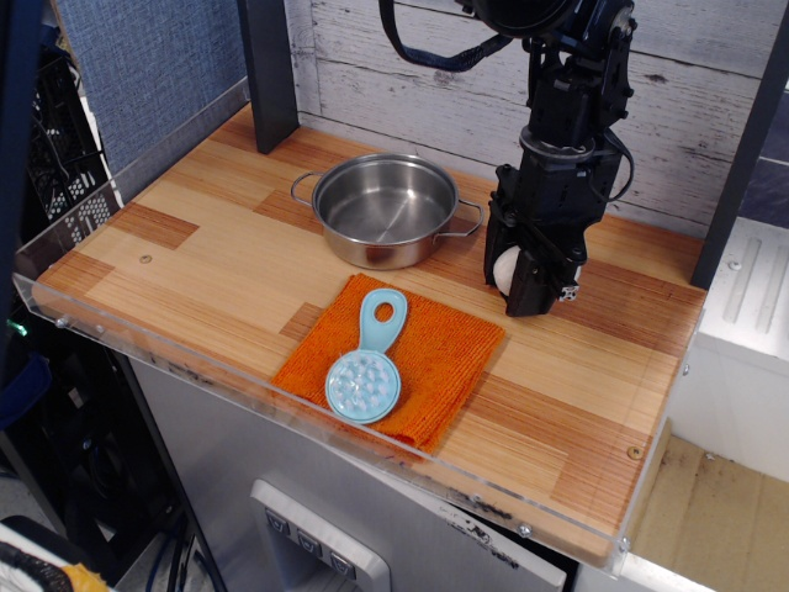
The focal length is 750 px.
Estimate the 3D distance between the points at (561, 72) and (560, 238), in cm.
8.7
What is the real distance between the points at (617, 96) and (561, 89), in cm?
3.1
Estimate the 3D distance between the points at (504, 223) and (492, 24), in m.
0.16
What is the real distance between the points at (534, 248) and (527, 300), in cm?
3.0
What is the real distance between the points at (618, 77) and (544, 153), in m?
0.05
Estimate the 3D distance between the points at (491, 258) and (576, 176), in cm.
8.4
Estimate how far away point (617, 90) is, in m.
0.38
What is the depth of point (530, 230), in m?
0.44
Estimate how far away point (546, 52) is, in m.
0.39
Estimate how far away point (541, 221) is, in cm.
41.7
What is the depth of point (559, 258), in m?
0.42
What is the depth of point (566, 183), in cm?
40.5
